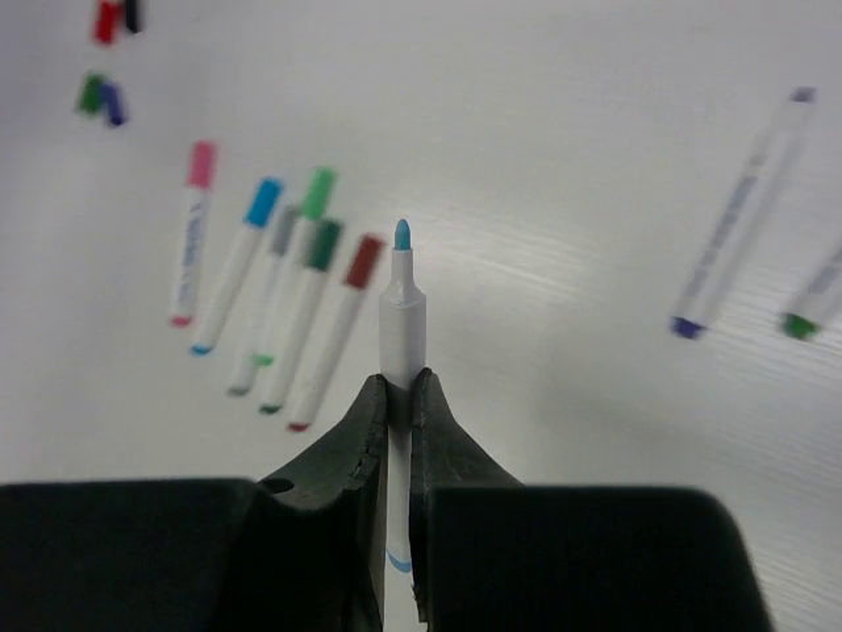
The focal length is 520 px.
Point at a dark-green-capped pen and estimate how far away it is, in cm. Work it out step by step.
Pixel: (313, 277)
Edge pixels: (269, 413), (333, 221)
Size in pixels = sqrt((333 - 269)^2 + (413 - 221)^2) = 202 px
Actual size: about 12.2 cm
Distance from the camera = focal length * actual size / size in pixels = 520 * 12.2 / 202 = 31.4 cm
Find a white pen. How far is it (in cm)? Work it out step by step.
Pixel: (772, 158)
Edge pixels: (683, 336), (807, 89)
Size in pixels = sqrt((807 - 683)^2 + (336 - 89)^2) = 276 px
Actual size: about 11.3 cm
Distance from the camera = focal length * actual size / size in pixels = 520 * 11.3 / 276 = 21.3 cm
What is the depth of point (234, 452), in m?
0.325
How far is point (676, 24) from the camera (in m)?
0.232
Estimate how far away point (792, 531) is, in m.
0.211
